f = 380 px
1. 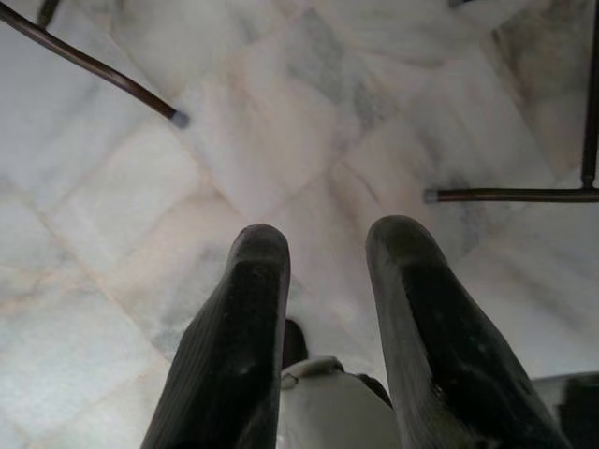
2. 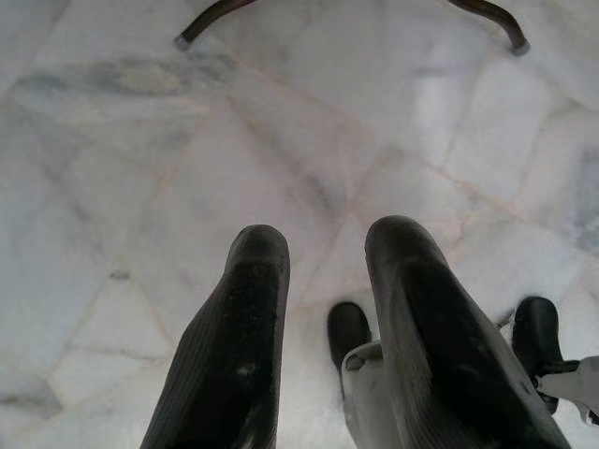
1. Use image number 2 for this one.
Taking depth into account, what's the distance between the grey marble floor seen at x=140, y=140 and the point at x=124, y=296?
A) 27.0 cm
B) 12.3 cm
A
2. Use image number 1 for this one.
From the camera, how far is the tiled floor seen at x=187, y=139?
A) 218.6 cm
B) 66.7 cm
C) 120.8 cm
B
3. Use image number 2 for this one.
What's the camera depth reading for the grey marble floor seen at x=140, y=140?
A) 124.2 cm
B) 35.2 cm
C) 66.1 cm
C
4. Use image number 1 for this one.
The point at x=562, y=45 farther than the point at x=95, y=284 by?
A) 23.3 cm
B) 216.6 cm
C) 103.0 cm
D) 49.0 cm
A
